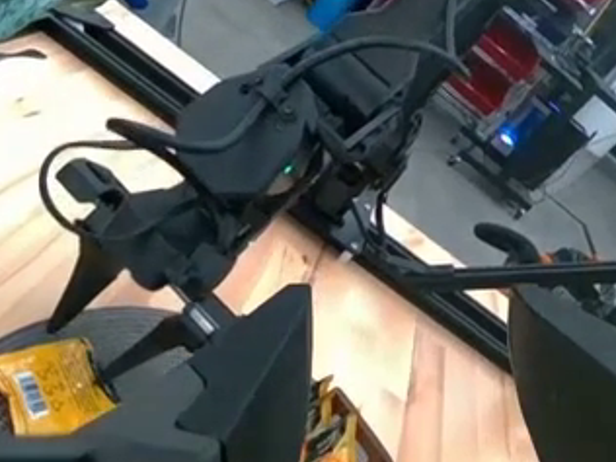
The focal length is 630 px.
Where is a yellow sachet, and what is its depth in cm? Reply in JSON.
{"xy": [41, 375], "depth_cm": 38.7}
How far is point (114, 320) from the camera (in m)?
0.462
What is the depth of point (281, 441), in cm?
8.3
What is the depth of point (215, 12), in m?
3.448
